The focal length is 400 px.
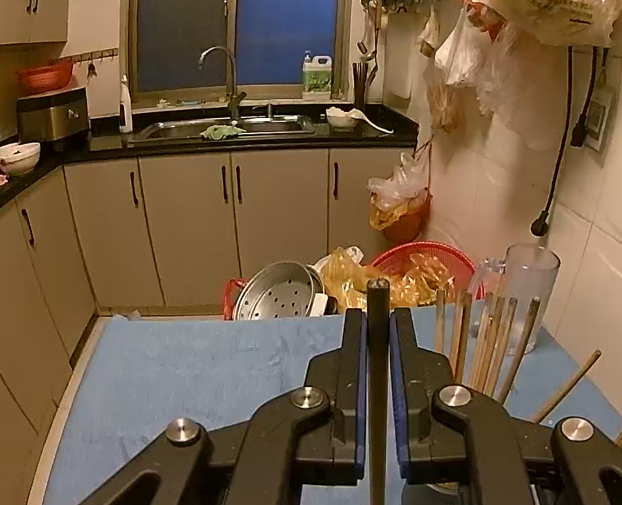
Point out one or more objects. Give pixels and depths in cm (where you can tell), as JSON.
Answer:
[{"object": "steamer pan", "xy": [278, 292], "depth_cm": 100.0}, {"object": "red basket", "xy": [424, 259], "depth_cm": 102.2}, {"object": "dark chopstick", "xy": [377, 421]}, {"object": "blue table", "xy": [191, 369], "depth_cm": 51.1}]

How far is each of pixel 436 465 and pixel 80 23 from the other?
2240mm

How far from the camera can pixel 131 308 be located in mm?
1705

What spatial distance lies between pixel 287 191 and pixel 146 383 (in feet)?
3.62

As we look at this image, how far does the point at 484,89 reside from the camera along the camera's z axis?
64.2 centimetres

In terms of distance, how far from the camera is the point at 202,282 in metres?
1.67

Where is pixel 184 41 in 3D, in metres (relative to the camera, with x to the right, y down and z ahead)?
(-0.677, -1.034, 1.747)

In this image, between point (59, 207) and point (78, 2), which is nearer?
point (59, 207)

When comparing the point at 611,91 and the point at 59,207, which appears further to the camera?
the point at 59,207

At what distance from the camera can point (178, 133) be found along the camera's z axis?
154.7 cm

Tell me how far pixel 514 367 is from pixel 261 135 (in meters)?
1.33

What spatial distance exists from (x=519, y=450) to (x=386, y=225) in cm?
129.3

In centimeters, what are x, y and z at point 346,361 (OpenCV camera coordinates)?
(0.8, 2.7, 9.8)

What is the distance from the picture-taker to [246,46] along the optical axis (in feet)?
5.85

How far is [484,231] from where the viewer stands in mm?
982

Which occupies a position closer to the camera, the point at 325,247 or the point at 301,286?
the point at 301,286

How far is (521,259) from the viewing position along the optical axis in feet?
1.64

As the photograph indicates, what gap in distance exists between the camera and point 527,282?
1.524 feet
